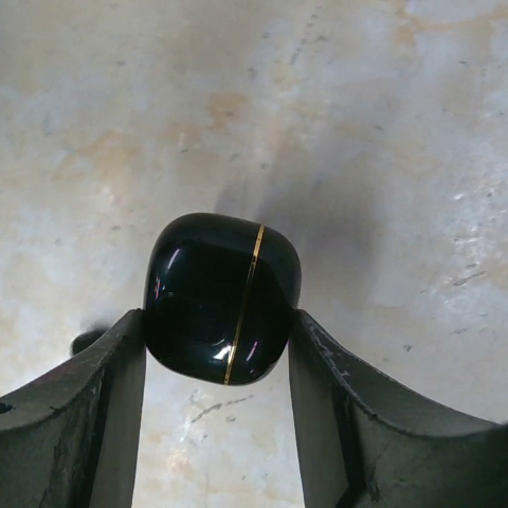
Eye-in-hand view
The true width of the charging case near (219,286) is 4.3 centimeters.
